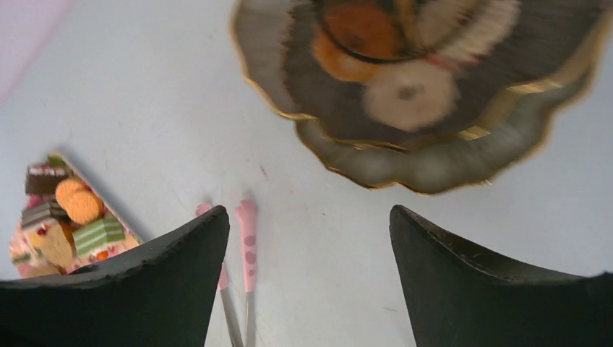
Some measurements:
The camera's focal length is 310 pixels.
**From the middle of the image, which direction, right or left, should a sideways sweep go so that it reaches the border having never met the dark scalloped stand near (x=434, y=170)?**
Left

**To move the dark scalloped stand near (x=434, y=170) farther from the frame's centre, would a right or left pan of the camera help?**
Left

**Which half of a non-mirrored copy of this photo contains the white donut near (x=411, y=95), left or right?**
Right

